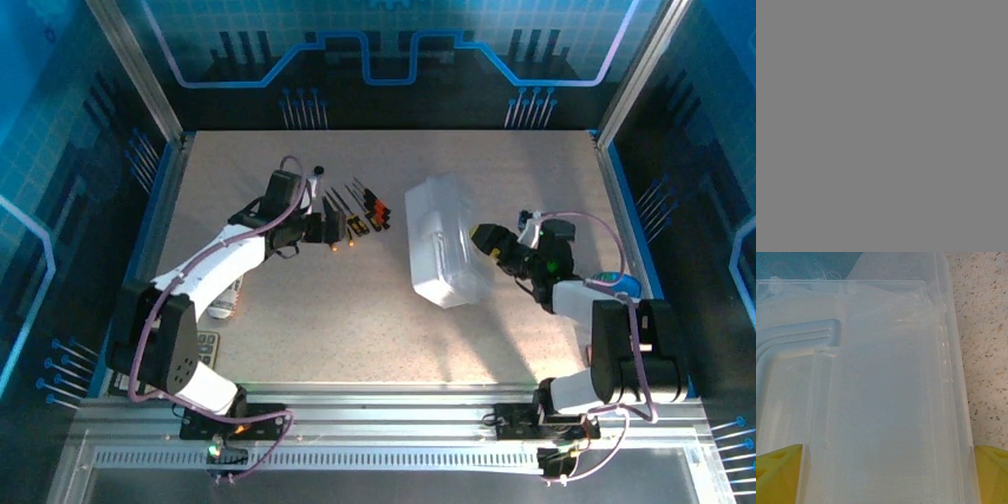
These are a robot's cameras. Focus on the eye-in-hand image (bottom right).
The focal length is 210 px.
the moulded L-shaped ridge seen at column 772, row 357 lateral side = left
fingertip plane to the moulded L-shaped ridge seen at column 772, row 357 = 13.4 cm
